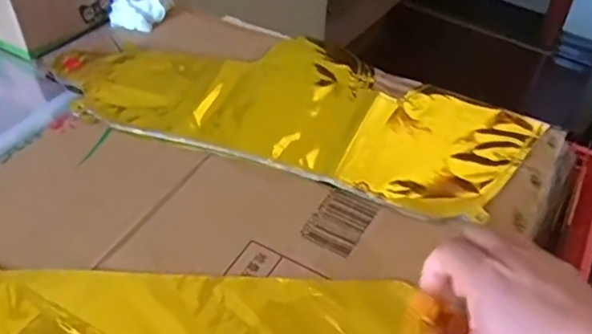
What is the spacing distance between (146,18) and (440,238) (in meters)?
0.385

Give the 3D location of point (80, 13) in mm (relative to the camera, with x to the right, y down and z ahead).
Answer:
(-216, -154, 609)

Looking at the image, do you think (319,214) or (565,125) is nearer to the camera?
(319,214)

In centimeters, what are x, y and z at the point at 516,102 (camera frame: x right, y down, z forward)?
(78.9, -23.1, 213.0)

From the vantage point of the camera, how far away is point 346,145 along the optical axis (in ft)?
1.617

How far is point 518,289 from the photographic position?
32.0 cm

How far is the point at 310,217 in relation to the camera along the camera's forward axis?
445 mm

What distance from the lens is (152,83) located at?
1.798 ft

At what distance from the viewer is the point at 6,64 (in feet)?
2.005

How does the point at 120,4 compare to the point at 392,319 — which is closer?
the point at 392,319

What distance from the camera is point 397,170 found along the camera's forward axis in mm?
479

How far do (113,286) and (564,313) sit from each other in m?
0.270

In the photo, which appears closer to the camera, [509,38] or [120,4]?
[120,4]

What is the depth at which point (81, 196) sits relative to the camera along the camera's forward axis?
1.500 ft

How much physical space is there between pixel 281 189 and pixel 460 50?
5.783 feet

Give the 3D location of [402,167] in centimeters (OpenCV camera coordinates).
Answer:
(8.6, 0.0, 48.1)

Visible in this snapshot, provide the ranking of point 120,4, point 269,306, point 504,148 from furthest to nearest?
point 120,4, point 504,148, point 269,306

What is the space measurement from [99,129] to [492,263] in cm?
33.3

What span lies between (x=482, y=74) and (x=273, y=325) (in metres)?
1.928

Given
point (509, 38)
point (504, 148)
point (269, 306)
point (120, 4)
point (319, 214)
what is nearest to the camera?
point (269, 306)

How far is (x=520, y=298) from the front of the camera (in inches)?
12.47

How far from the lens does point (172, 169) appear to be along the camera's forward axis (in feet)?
1.556

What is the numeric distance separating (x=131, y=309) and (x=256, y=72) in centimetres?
27.7
